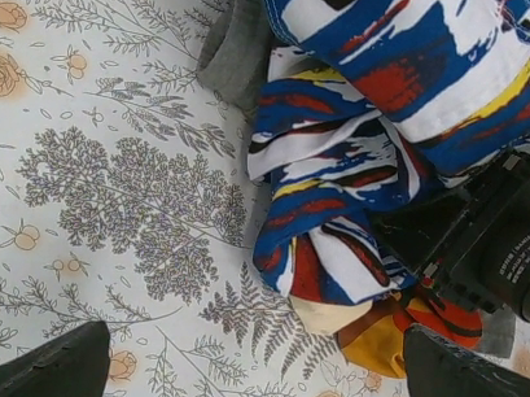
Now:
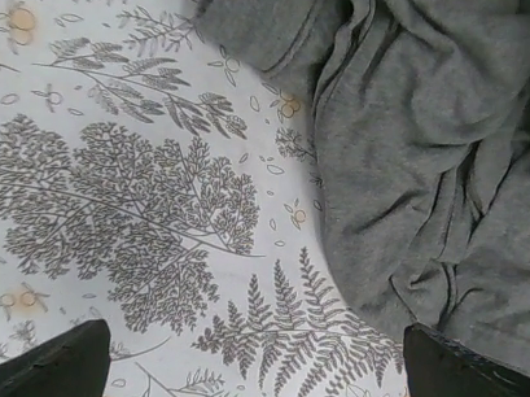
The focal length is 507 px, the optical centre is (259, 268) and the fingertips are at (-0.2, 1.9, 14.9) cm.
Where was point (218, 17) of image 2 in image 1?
[217, 69]
